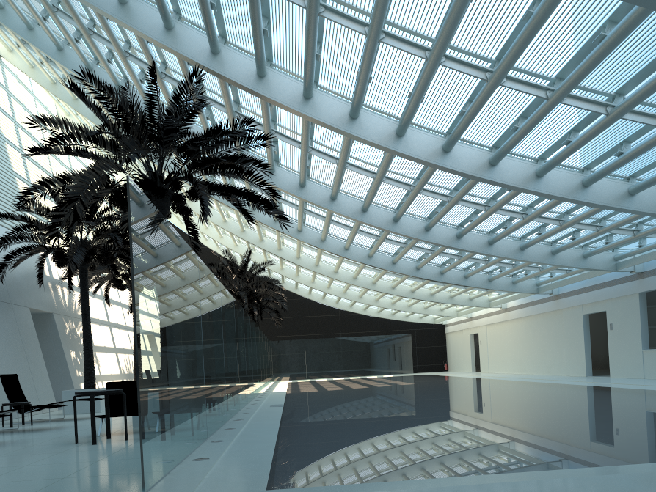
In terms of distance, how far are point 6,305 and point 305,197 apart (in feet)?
29.4

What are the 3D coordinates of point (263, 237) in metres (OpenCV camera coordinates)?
(-3.03, -0.37, 30.49)

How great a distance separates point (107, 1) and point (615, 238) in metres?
13.8

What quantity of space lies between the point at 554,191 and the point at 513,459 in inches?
316

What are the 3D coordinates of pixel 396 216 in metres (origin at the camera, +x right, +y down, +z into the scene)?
(1.93, -0.80, 18.37)

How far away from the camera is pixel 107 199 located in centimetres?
1264

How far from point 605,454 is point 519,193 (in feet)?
29.0

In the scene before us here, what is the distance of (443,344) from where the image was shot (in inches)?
1698

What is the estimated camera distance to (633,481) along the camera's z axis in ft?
14.6

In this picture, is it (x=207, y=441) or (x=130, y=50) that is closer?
(x=207, y=441)

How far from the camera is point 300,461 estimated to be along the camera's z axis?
6605mm

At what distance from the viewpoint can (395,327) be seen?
142ft

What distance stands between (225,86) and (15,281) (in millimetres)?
9865

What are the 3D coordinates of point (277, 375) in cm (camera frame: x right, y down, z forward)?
(-333, 836, 4083)

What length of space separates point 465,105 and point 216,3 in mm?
4662

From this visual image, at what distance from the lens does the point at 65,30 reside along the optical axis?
56.0 feet

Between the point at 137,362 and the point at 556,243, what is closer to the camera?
the point at 137,362

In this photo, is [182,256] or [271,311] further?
[271,311]

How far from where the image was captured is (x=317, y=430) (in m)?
9.64

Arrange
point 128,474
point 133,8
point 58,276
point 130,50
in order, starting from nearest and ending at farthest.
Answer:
point 128,474 < point 133,8 < point 130,50 < point 58,276

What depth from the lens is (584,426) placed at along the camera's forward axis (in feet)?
27.2

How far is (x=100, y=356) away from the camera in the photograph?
2543 cm

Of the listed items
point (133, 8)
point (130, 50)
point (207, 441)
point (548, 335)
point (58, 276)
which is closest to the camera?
point (207, 441)
